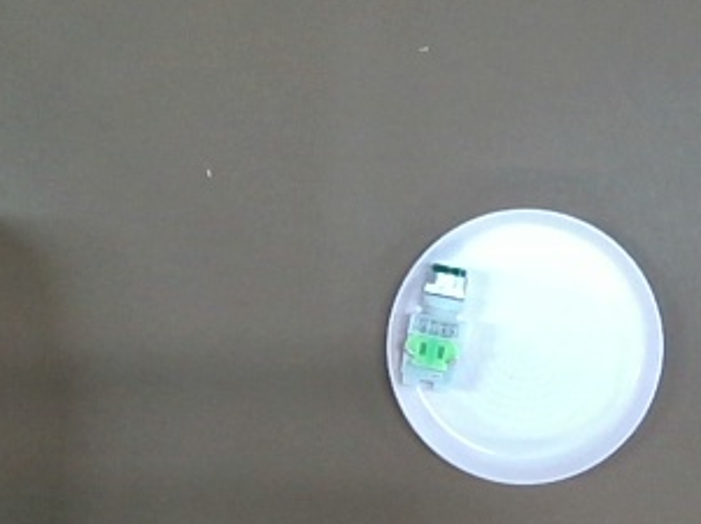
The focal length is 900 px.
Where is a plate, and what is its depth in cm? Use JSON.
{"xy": [557, 369], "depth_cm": 61.8}
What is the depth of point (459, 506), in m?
0.636
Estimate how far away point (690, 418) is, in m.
0.626
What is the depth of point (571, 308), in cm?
61.4
